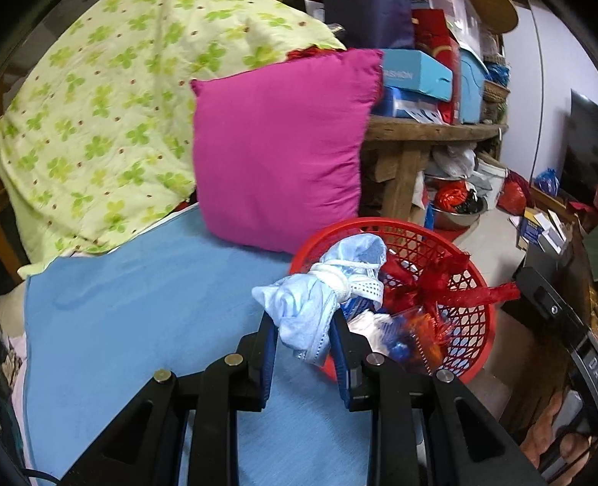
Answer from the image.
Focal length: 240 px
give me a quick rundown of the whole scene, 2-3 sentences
A black two-fingered gripper is holding a crumpled light blue face mask above a blue surface and a red plastic basket. A pink cushion and a pale green fabric with a leaf or flower pattern are behind it. The background is a cluttered room with boxes stacked on a wooden surface and more items on the floor.

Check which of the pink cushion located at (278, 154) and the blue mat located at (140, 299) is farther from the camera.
the blue mat

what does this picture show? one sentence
A gripper holds a crumpled face mask near a red basket in a cluttered room, with a pink cushion and a blue surface nearby.

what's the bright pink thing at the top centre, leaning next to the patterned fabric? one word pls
Cushion

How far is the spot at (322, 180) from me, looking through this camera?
approximately 13.0 inches

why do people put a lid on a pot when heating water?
A lid keeps heat and steam in, so the water boils faster.

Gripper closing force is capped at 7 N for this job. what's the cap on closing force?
The closing force is capped at 7 N.

